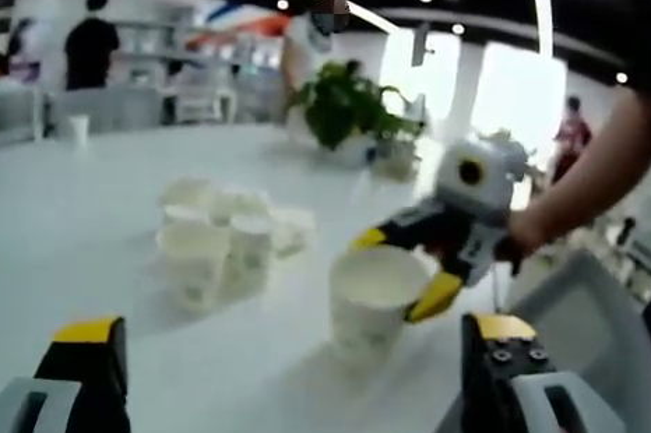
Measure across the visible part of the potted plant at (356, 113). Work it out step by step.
True span ~ 29.0 cm
Edge pixels: (323, 67), (379, 144)
Apparent span = sqrt((379 - 323)**2 + (144 - 67)**2) = 95 px
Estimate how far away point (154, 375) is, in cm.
20.6
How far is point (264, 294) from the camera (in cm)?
33.6
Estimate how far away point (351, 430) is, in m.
0.181
